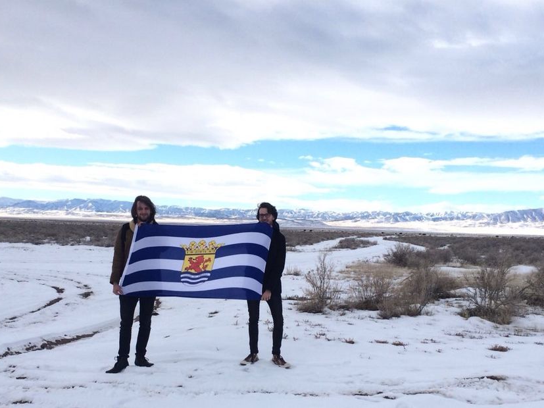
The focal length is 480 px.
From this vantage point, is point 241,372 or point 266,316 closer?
point 241,372

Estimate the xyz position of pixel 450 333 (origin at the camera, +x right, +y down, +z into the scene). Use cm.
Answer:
(324, 235, 889)

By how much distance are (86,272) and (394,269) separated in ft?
41.2

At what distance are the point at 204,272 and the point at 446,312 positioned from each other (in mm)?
6606

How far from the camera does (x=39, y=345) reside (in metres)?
7.81

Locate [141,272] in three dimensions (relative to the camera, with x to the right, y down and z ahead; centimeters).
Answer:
(-175, 93, 639)

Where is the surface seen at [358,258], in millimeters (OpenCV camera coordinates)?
(4969, 3162, 27829)

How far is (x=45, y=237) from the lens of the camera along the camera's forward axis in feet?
123

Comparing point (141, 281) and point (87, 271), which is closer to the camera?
point (141, 281)

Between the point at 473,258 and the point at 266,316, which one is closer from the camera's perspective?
the point at 266,316

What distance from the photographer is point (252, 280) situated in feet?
21.0

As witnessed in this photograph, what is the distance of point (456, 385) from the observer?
5.68 meters

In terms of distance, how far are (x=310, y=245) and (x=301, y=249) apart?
5340 millimetres

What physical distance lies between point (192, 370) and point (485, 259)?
20.5 m

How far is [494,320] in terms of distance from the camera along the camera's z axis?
33.3 ft

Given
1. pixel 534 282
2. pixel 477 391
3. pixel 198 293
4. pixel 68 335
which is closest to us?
pixel 477 391

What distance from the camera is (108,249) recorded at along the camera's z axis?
97.3 ft

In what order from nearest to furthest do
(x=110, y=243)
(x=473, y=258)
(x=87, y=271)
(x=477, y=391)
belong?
(x=477, y=391) → (x=87, y=271) → (x=473, y=258) → (x=110, y=243)

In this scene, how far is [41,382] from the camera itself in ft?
18.8

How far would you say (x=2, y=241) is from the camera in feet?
104

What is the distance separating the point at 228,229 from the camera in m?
6.74

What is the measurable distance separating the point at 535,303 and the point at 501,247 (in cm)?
2930

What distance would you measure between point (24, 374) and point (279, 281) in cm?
349
